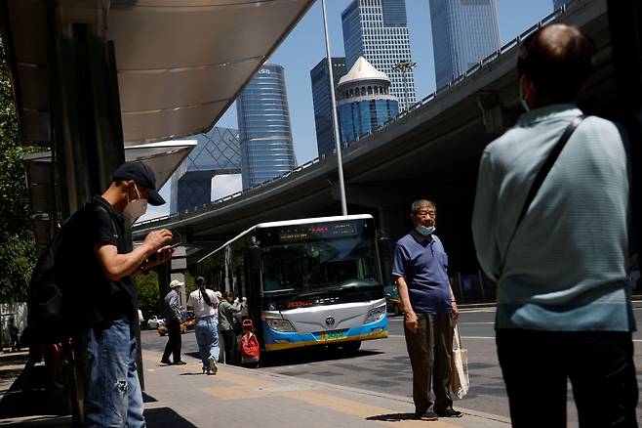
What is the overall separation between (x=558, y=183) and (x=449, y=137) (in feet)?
125

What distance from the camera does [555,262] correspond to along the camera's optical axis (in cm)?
272

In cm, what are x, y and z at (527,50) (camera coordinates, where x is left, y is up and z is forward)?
(-67, 53, 291)

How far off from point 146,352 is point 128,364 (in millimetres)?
27238

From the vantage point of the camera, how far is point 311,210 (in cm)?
6744

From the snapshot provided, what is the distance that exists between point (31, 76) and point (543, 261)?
26.7 feet

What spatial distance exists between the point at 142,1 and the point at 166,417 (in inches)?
162

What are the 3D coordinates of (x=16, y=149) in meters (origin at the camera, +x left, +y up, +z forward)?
(7.44, 1.58, 22.00)

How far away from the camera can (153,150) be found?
13781 millimetres

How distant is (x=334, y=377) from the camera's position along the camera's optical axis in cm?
1475

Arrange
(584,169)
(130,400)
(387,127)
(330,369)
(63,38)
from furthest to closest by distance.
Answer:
1. (387,127)
2. (330,369)
3. (63,38)
4. (130,400)
5. (584,169)

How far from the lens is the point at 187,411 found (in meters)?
9.81

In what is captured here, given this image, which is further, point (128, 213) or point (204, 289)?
point (204, 289)

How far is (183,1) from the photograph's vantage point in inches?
337

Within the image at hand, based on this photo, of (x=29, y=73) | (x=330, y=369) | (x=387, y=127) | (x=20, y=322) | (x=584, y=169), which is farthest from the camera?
(x=20, y=322)

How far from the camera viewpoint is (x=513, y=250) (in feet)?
9.30

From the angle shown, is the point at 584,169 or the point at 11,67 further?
the point at 11,67

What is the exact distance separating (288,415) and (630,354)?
644cm

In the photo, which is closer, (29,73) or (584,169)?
(584,169)

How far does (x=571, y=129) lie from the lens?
2.77m

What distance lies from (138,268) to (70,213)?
354cm

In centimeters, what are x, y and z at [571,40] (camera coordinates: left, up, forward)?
(-79, 54, 283)

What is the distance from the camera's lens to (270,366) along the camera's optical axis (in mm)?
18953
